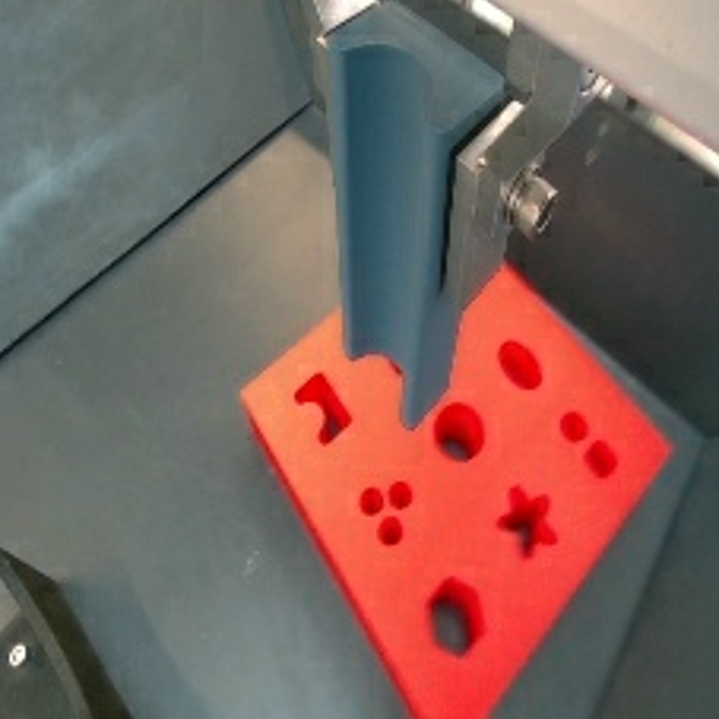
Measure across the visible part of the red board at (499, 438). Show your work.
Actual span ≈ 23.3 cm
Edge pixels: (336, 575), (594, 360)
Span in the image = √((594 − 336)² + (575 − 360)²) = 336 px
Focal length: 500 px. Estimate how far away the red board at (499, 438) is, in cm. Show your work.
Distance from the camera = focal length × actual span / span in the image = 500 × 23.3 / 336 = 34.7 cm
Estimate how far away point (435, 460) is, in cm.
35.3
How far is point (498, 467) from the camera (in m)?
0.353
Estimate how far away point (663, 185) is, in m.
0.375
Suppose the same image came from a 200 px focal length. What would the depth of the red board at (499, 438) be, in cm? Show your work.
Distance from the camera = focal length × actual span / span in the image = 200 × 23.3 / 336 = 13.9 cm
